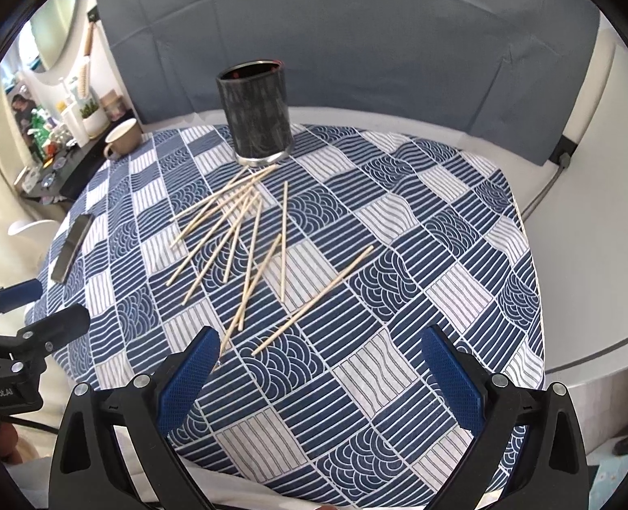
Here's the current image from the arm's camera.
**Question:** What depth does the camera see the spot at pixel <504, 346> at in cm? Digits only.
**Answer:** 23.1

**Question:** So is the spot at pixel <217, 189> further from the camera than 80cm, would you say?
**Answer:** nope

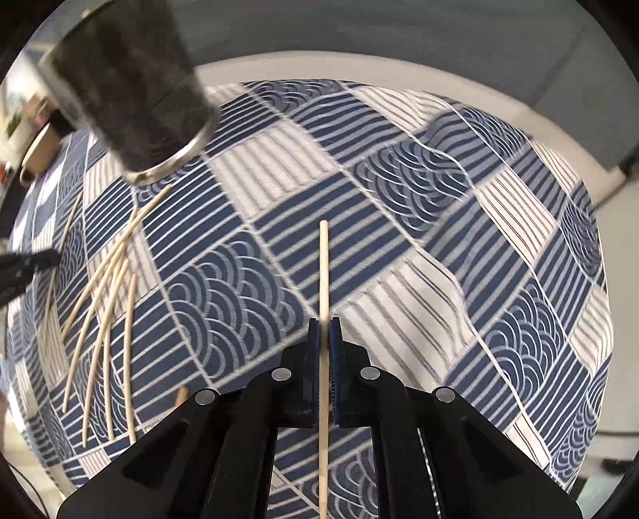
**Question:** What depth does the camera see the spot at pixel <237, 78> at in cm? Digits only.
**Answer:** 22.4

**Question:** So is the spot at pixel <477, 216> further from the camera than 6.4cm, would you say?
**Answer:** yep

